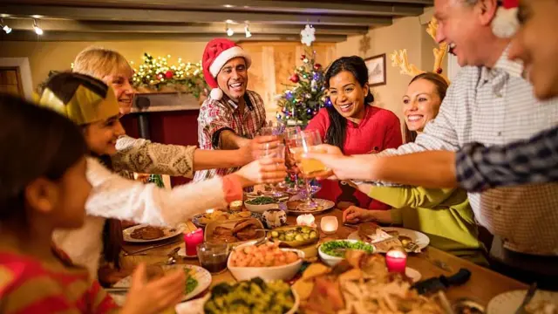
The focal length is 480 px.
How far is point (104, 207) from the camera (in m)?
1.162
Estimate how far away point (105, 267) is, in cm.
131.2
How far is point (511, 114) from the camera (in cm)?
125.5
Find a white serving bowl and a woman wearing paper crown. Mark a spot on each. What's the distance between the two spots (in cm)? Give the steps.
White serving bowl: pixel (266, 270), depth ≈ 116.2 cm
Woman wearing paper crown: pixel (129, 192), depth ≈ 116.8 cm
Gap across the image ≈ 38.0 cm
Depth gap = 116.8 − 116.2 = 0.6 cm
Distance = √(gap across the image² + depth gap²) = √(38.0² + 0.6²) = 38.0 cm
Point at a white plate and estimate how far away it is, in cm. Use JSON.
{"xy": [194, 272], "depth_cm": 126.5}
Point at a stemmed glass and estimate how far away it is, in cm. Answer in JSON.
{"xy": [307, 163], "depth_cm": 138.9}
